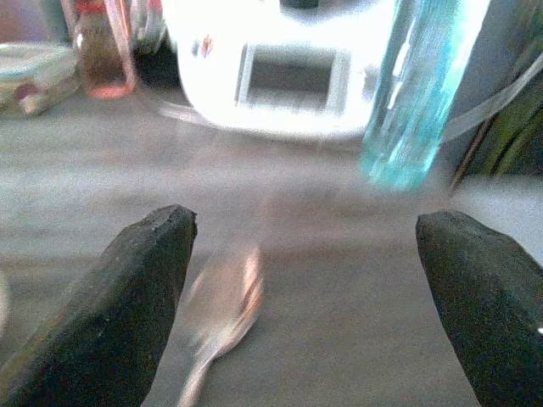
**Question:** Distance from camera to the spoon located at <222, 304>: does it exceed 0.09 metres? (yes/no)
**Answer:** yes

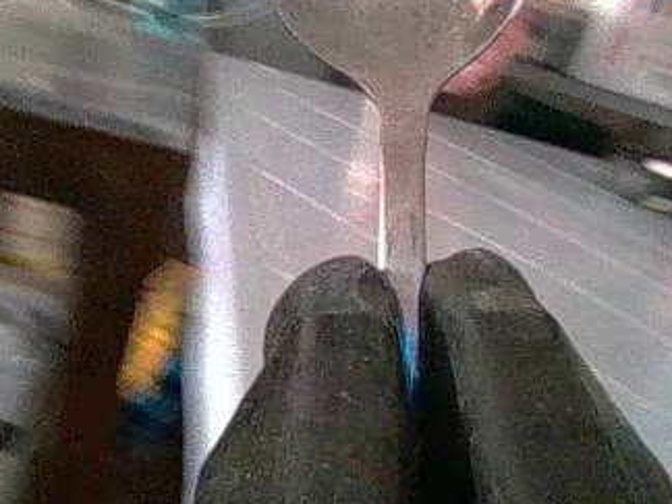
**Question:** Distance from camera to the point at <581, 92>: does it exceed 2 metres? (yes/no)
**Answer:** no

